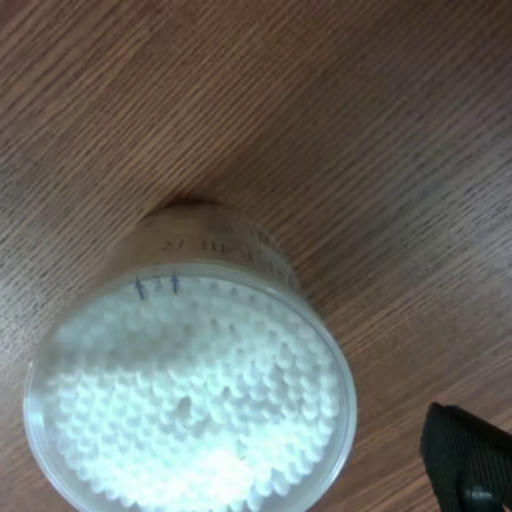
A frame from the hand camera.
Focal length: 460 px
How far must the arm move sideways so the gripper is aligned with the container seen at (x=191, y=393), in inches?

0.2in left

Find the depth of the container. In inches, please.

around 4.5in

